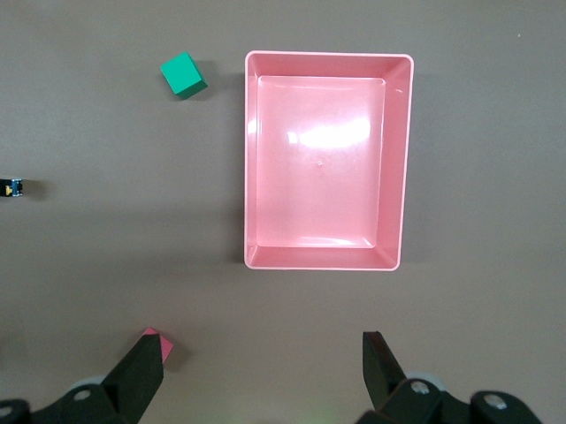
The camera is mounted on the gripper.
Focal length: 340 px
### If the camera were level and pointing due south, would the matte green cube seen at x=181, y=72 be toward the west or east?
East.

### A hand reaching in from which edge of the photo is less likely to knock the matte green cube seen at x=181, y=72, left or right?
Right.

